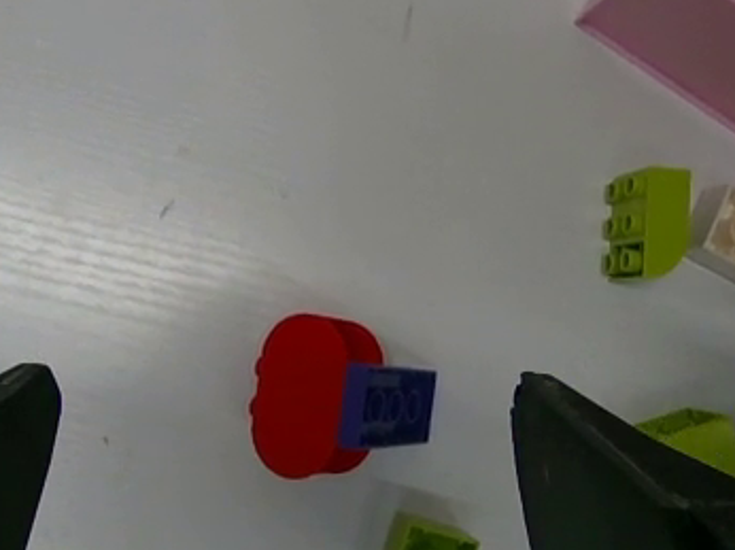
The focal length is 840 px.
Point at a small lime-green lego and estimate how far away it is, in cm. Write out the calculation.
Location: (644, 232)
Edge pixels: (645, 168), (645, 277)
Apparent size = 277 - 168 = 109 px
Real size ≈ 4.5 cm
Depth = focal length * real size / apparent size = 840 * 4.5 / 109 = 34.7 cm
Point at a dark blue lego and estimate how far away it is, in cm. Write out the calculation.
Location: (385, 413)
Edge pixels: (383, 446), (391, 368)
Apparent size = sqrt((391 - 383)^2 + (446 - 368)^2) = 78 px
Real size ≈ 3.1 cm
Depth = focal length * real size / apparent size = 840 * 3.1 / 78 = 33.4 cm
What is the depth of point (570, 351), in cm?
37.1
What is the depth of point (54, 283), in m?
0.343
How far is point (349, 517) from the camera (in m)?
0.356
